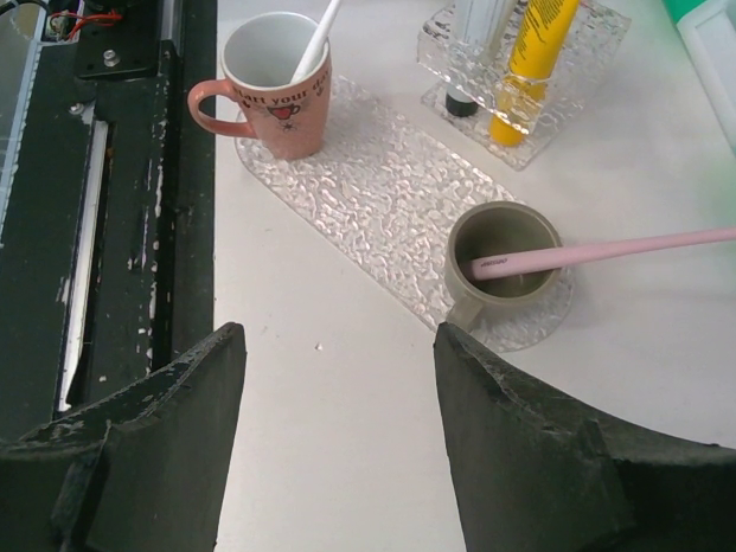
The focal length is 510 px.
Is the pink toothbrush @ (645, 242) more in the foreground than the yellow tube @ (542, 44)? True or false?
True.
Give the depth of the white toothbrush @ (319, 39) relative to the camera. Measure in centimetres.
32 centimetres.
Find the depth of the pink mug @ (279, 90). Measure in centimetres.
31 centimetres.
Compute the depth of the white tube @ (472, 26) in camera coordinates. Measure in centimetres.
33 centimetres.
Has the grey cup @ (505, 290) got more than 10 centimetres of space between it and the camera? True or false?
True.
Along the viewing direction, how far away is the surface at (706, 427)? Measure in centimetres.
32 centimetres.
